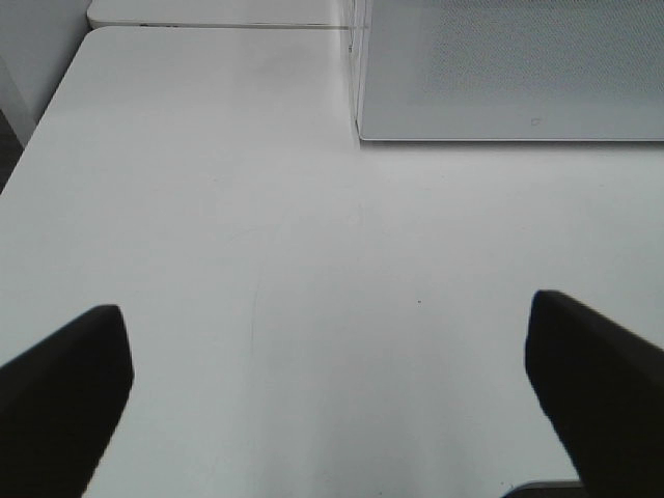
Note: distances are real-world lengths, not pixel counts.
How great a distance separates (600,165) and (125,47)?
585 mm

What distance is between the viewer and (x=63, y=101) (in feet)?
1.941

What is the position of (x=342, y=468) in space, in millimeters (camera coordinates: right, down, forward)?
(9, 161, 343)

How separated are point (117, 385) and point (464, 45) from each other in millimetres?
422

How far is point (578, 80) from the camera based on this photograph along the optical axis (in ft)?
1.585

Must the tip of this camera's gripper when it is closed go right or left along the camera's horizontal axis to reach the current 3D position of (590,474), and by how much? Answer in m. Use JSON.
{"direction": "right", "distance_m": 0.050}

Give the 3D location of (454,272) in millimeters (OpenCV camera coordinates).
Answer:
(109, 40, 447)

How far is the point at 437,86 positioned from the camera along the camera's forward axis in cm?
48.3

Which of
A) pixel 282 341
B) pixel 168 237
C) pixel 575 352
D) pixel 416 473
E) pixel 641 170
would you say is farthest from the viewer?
pixel 641 170

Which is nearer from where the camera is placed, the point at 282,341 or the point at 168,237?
the point at 282,341

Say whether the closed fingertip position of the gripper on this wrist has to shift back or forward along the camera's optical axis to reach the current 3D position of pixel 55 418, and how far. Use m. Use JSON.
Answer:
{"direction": "back", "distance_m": 0.029}

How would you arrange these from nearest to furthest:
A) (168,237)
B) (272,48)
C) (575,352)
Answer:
(575,352)
(168,237)
(272,48)

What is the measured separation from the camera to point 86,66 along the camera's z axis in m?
0.635

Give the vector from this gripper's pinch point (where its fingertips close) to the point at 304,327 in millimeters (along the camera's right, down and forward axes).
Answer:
(-20, 49, 289)

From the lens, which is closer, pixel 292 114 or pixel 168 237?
pixel 168 237

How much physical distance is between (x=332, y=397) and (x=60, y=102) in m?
0.462

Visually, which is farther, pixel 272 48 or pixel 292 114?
pixel 272 48

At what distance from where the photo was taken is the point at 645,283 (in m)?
0.443

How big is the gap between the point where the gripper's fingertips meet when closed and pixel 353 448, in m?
0.260

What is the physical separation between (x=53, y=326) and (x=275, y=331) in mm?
173

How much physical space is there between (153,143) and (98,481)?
1.092 feet

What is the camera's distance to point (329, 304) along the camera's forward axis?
1.389 feet

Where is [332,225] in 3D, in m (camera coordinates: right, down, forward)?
(0.002, -0.001, 0.479)

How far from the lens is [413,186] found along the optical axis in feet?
1.688

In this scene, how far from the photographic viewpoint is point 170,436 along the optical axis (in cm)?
35.3

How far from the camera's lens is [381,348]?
39.9 cm

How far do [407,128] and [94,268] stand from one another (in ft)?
1.054
